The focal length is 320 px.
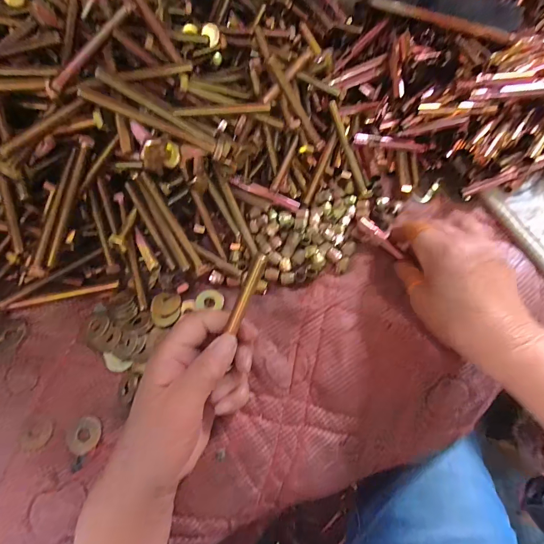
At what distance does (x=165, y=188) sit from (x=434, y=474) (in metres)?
0.386

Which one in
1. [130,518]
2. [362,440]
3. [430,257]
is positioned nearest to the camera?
[130,518]

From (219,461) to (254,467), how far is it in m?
0.028

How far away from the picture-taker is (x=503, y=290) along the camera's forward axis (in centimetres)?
22.9

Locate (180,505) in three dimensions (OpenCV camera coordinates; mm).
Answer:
(-67, 173, 237)

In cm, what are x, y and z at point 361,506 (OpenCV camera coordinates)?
(10.1, 26.5, 36.4)

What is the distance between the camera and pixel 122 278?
0.293 m

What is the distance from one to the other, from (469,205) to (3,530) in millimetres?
475

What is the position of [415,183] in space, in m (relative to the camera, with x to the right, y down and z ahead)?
(0.158, -0.097, 0.353)

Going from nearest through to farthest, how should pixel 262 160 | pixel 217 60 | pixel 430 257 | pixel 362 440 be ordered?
pixel 430 257
pixel 362 440
pixel 217 60
pixel 262 160

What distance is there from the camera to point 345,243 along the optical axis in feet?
1.019

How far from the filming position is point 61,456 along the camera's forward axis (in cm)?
23.5

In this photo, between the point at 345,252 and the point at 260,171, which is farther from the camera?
the point at 260,171

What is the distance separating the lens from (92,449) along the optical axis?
240 mm

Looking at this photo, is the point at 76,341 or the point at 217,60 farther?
the point at 217,60

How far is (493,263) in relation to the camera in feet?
0.768

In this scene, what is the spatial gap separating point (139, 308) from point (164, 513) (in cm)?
15.3

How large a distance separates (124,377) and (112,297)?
0.072 m

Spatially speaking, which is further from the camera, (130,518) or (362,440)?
(362,440)

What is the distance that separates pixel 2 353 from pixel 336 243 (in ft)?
1.004

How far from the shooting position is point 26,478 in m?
0.229

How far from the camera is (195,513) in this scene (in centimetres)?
24.2

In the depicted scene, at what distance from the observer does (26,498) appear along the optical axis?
0.738 feet
